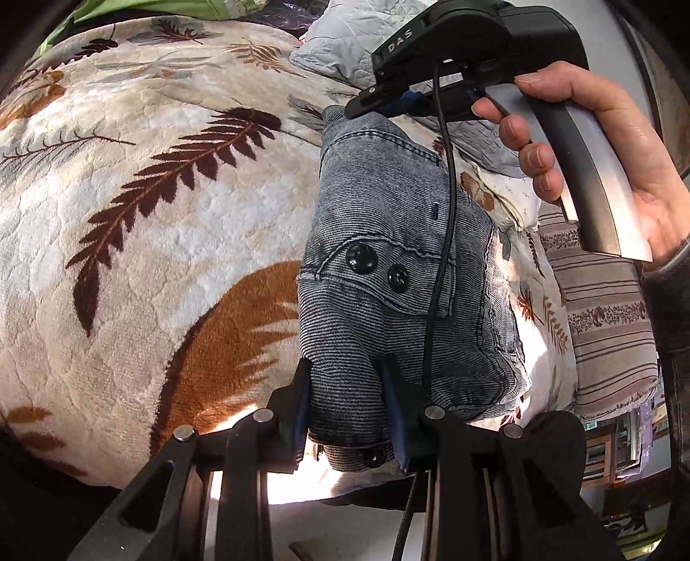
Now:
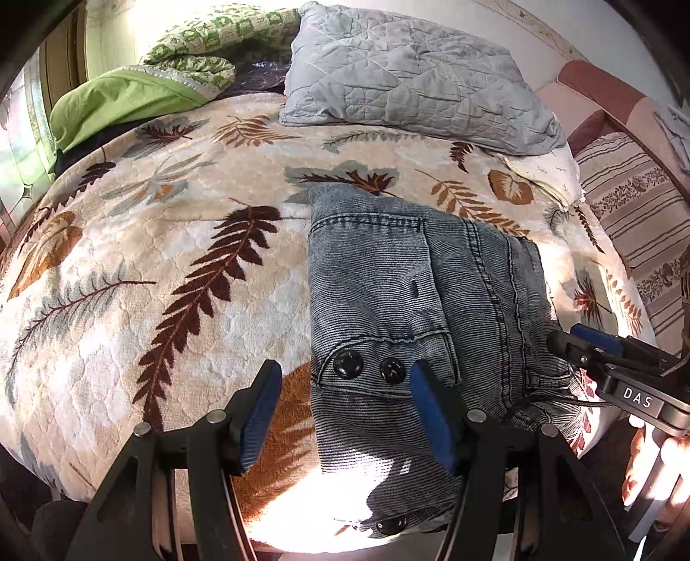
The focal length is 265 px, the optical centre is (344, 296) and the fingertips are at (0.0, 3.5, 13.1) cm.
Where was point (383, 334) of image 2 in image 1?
[398, 238]
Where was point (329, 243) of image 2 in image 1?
[355, 148]
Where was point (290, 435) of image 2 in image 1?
[258, 336]
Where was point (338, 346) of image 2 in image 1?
[353, 237]
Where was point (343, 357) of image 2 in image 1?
[358, 250]
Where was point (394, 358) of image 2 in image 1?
[403, 267]
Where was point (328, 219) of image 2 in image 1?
[355, 132]
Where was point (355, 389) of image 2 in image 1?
[364, 286]
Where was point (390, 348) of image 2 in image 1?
[401, 254]
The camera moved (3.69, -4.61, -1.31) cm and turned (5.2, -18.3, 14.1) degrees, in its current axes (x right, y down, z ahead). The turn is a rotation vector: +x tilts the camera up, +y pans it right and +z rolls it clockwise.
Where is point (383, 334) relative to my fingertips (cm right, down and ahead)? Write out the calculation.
In image 1: (398, 238)
Lens distortion: small
Without the rotation = (398, 238) rotated by (-5.2, 18.3, -14.1) degrees = (477, 234)
Parallax in y = 234 − 334 = -100 px
Pixels from centre = 234 − 296 = -62 px
Depth = (focal length × move down − pixels from centre × move ahead) / parallax = (265 × (-4.61) − (-62) × (-1.31)) / (-100) = (-1221.65 − 81.22) / (-100) = -1302.87 / (-100) = 13.0 cm
Right of the camera = (x − centre x) × depth / focal length = (383 − 344) × 13.0 / 265 = 1.9 cm
Down from the camera = (y − centre y) × depth / focal length = (334 − 296) × 13.0 / 265 = 1.9 cm
From the fingertips = (right, down, depth) − fingertips = (1.9, 1.9, 13.0) − (0.0, 3.5, 13.1) = (1.9, -1.6, -0.1) cm
Between the fingers? maybe
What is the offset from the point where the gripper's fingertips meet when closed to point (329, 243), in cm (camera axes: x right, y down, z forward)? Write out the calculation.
In image 1: (355, 148)
Lens distortion: too large to triangulate
Depth ≈ 16.3 cm
Right of the camera = (x − centre x) × depth / focal length = (329 − 344) × 16.3 / 265 = -0.9 cm
Down from the camera = (y − centre y) × depth / focal length = (243 − 296) × 16.3 / 265 = -3.3 cm
From the fingertips = (right, down, depth) − fingertips = (-0.9, -3.3, 16.3) − (0.0, 3.5, 13.1) = (-0.9, -6.8, 3.2) cm
Between the fingers? no
